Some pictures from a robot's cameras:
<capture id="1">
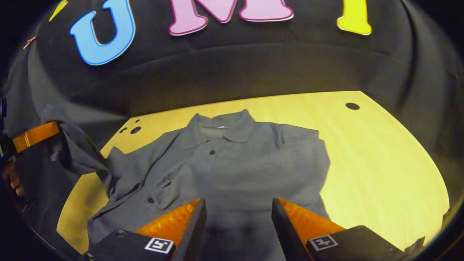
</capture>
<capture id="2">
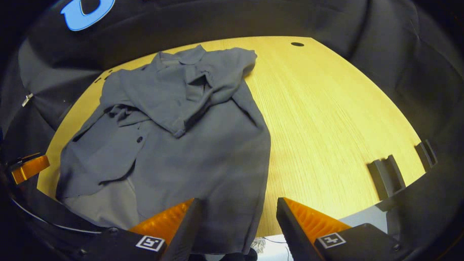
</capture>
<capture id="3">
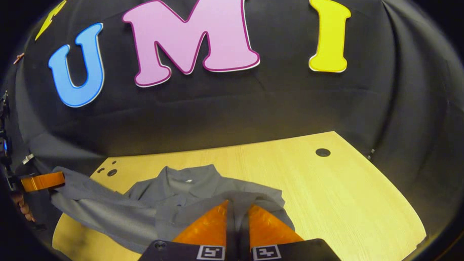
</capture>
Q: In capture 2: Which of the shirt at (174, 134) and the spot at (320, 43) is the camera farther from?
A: The spot at (320, 43).
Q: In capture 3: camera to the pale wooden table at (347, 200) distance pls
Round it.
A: 27 centimetres.
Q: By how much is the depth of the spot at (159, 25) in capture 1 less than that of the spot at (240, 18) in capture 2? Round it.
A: 16 centimetres.
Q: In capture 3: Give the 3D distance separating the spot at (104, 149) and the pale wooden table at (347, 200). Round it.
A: 87 centimetres.
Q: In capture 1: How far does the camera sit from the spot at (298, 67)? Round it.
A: 47 centimetres.
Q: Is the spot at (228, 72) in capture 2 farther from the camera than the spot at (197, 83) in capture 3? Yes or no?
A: No.
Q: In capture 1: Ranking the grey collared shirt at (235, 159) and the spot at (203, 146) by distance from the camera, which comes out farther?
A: The spot at (203, 146).
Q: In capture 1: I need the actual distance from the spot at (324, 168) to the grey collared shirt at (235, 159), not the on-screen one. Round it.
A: 20 centimetres.
